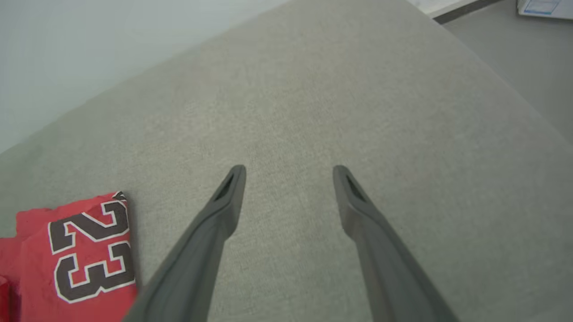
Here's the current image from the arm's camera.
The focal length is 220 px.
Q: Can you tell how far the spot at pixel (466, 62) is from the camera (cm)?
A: 23.4 cm
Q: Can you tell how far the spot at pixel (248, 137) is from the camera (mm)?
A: 254 mm
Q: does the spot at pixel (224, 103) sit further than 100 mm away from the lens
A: yes
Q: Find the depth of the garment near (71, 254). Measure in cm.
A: 20.5 cm
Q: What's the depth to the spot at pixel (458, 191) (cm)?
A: 18.3 cm
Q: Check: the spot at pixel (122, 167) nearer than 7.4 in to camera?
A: no
